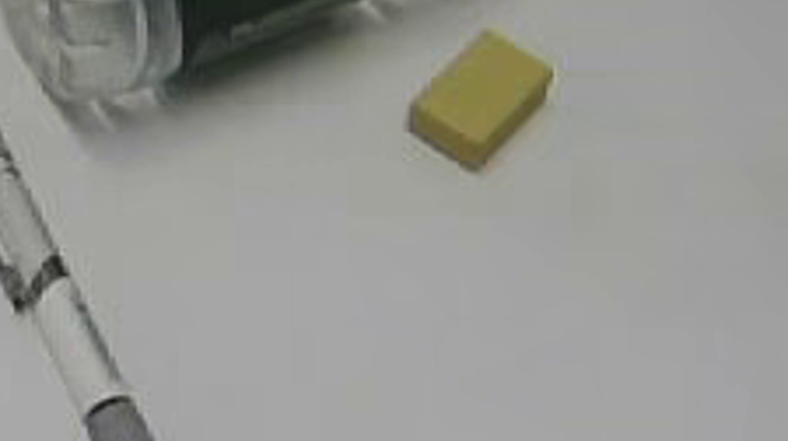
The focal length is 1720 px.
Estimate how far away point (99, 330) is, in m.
0.385
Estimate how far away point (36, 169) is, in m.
0.409
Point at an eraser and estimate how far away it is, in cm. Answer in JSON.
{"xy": [492, 89], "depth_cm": 42.0}
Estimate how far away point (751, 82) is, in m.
0.441
